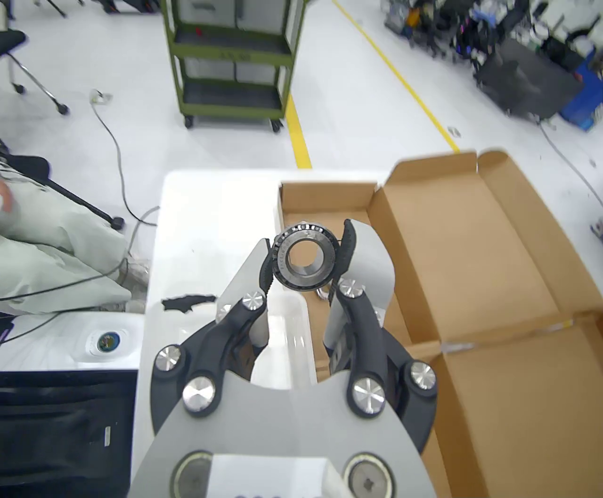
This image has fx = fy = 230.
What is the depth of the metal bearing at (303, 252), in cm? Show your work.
True size ≈ 3.6 cm
Endpoints: (296, 290), (310, 223)
Size in the image = √((310 - 296)² + (290 - 223)²) = 68 px
Depth = focal length · true size / size in the image = 230 · 3.6 / 68 = 12.2 cm
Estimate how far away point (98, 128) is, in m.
1.274
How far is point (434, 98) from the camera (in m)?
2.273
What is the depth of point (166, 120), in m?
1.399
